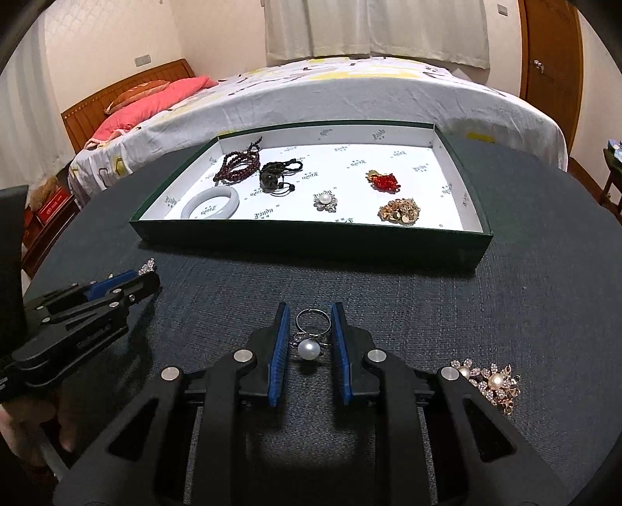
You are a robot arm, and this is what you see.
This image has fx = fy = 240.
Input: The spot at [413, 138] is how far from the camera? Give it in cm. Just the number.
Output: 27.5
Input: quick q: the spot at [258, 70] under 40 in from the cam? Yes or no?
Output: no
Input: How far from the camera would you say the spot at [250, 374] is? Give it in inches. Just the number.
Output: 2.8
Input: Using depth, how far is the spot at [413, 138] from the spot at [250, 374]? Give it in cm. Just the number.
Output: 32.0
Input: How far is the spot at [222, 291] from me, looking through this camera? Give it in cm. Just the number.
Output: 17.2
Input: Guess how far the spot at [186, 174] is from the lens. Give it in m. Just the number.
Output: 0.289
